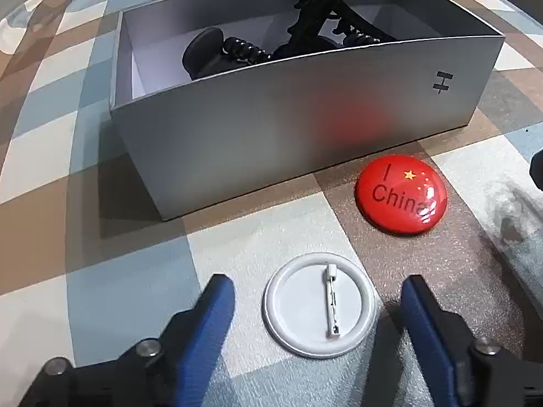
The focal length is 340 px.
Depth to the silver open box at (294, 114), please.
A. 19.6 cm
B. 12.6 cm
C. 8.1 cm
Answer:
B
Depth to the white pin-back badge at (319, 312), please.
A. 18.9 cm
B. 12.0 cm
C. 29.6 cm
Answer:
B
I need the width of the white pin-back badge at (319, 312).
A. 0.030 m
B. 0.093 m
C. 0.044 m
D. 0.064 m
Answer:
C
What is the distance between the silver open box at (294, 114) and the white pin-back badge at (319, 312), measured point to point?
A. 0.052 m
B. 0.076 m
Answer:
B
